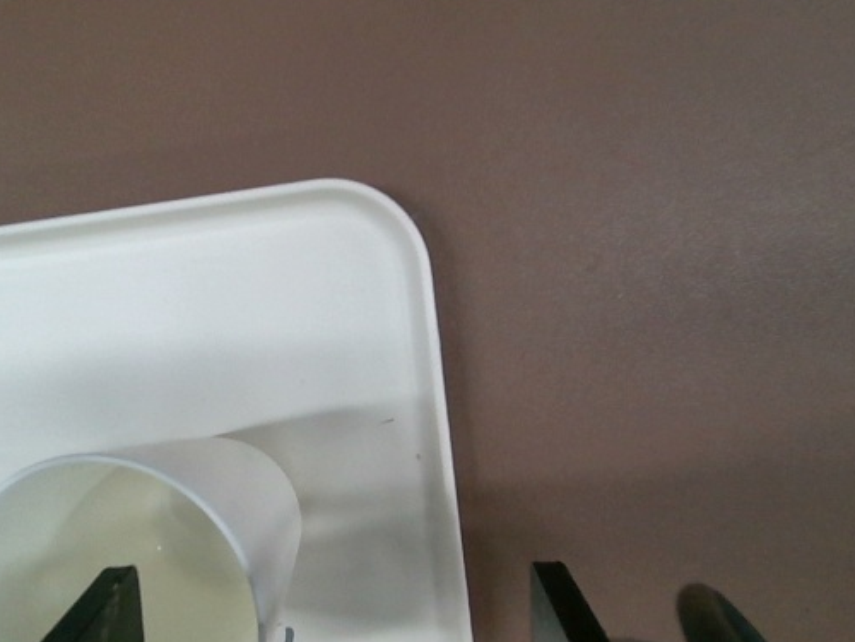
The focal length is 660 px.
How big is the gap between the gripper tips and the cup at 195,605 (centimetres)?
7.8 centimetres
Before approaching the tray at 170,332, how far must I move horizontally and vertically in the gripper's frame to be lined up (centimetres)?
6.1 centimetres left, 5.2 centimetres up
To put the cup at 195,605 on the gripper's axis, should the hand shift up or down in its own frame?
down
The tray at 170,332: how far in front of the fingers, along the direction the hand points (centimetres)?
7.3 centimetres
